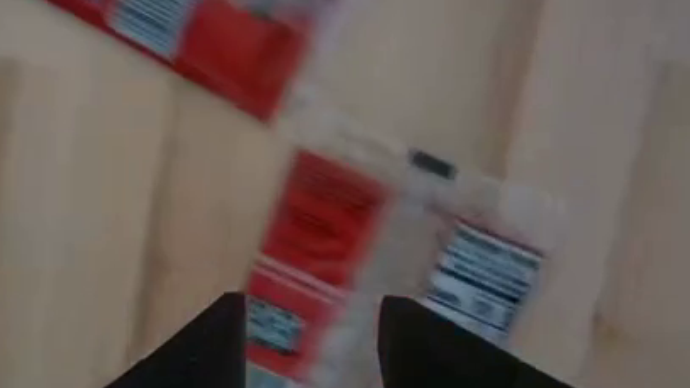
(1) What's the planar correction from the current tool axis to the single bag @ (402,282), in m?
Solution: right 0.043 m, then down 0.040 m
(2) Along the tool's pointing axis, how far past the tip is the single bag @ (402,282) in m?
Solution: 0.101 m
